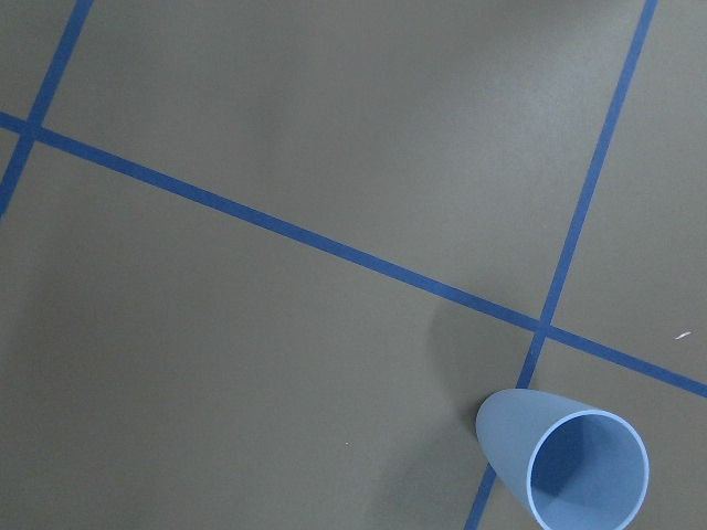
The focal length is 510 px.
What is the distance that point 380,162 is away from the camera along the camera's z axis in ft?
1.266

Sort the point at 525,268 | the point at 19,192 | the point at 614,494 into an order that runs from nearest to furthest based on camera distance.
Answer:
the point at 614,494
the point at 19,192
the point at 525,268

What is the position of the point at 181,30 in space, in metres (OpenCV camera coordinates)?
(-0.122, -0.169, 0.364)

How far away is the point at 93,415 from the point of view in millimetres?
356

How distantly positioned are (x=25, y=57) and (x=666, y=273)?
509mm

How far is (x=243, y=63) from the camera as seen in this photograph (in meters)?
0.370

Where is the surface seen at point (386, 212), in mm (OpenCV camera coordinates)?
(24, -42, 387)

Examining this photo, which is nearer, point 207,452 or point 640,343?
point 207,452

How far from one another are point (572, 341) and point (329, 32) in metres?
0.304

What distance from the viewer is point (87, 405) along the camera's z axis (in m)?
0.355

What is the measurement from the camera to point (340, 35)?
1.250 feet

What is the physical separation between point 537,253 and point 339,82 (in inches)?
7.93

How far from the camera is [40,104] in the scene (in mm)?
350

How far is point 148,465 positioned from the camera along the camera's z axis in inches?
14.24

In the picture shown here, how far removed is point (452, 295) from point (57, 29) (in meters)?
0.338

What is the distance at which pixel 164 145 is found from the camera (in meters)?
0.363

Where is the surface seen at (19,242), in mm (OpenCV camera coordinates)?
(-228, -18, 349)

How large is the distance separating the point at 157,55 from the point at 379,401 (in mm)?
297

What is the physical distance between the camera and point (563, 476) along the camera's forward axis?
14.11 inches

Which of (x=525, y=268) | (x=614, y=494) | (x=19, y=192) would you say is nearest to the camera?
(x=614, y=494)

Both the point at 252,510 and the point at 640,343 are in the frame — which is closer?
the point at 252,510

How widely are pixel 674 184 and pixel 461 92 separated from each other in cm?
19.6

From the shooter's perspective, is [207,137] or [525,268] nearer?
[207,137]
